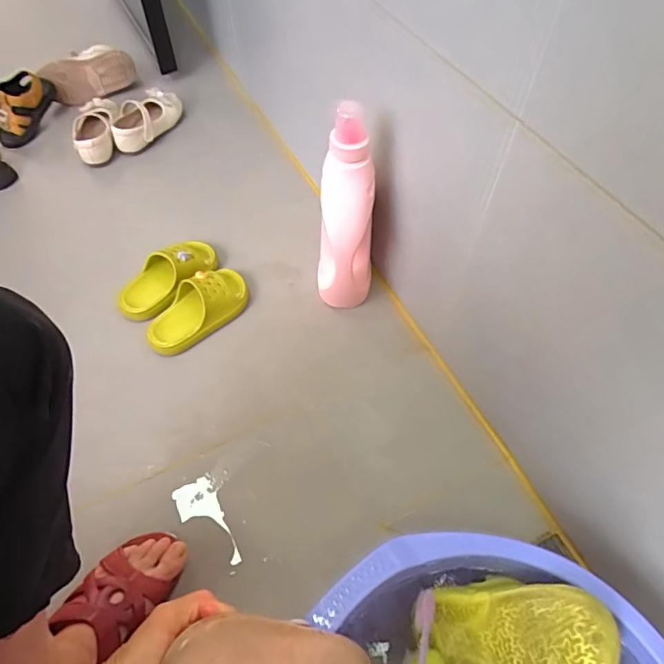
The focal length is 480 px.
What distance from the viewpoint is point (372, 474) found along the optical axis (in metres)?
0.654

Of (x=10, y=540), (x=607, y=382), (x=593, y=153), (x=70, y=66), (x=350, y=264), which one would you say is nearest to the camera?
(x=10, y=540)

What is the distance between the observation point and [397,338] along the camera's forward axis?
2.422 ft

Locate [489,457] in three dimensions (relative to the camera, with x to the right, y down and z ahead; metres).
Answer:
(0.213, 0.170, 0.654)

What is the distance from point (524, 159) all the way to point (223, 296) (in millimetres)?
467

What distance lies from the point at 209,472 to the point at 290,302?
295 mm

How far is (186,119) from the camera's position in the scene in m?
1.039

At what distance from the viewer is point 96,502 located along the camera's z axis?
24.29 inches

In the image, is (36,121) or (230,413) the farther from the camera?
(36,121)

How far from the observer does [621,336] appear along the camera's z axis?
1.373 ft

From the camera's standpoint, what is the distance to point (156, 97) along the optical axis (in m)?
1.003

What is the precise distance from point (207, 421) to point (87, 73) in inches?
33.22

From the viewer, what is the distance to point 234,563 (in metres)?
0.587

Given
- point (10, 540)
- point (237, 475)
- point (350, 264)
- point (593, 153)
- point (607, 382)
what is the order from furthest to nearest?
point (350, 264) → point (237, 475) → point (607, 382) → point (593, 153) → point (10, 540)

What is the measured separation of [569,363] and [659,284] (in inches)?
4.78

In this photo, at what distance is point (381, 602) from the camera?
46.3 cm

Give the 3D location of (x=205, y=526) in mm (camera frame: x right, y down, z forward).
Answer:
(-158, 243, 602)

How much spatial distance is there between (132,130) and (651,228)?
92.7cm

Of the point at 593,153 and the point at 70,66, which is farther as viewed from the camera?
the point at 70,66

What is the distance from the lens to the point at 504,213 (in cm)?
49.5

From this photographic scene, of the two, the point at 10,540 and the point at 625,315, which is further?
the point at 625,315

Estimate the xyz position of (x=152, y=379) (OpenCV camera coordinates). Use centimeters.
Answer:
(-27.2, 7.2, 72.8)

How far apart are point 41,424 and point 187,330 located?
40.5 centimetres
